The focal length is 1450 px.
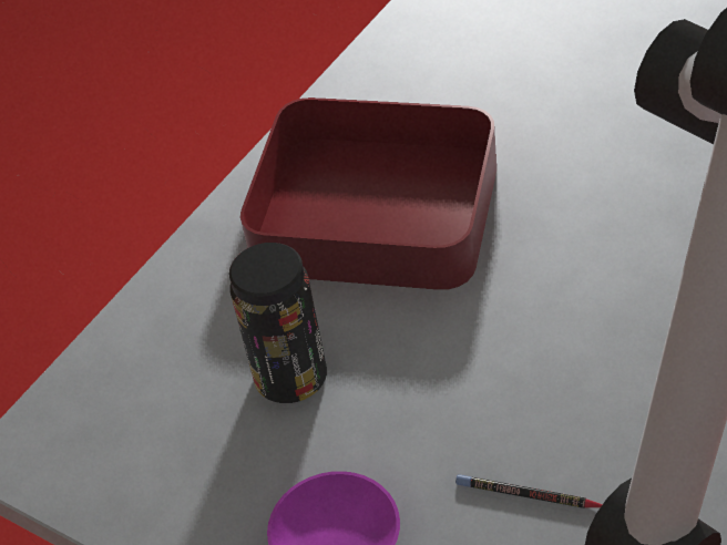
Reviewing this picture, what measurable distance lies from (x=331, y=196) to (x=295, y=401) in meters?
0.256

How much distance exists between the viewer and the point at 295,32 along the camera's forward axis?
2877mm

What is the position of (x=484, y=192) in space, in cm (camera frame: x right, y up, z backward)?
(11.4, 7.5, -135.6)

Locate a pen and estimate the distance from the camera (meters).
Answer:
(526, 492), 1.157 meters

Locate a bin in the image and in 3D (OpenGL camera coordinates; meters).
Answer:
(376, 191), at (0.013, 0.080, -1.420)

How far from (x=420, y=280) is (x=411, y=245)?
46 millimetres

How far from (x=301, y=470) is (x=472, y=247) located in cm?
26.3

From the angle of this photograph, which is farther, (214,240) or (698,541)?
(214,240)

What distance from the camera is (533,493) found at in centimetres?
115.5

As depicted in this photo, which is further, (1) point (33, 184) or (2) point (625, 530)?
(1) point (33, 184)

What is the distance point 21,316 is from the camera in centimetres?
243.0

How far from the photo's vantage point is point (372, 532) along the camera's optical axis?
1151 mm

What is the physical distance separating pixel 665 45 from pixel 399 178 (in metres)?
0.578

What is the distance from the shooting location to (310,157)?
4.800 feet

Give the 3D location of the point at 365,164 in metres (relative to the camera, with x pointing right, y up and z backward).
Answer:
(0.002, 0.108, -1.447)

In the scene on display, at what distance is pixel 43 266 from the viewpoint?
2506 millimetres

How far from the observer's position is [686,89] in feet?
2.767

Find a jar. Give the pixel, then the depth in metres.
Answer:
(277, 322), 1.171 metres

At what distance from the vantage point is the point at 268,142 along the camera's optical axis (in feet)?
4.614

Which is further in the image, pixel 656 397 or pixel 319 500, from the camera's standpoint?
pixel 319 500
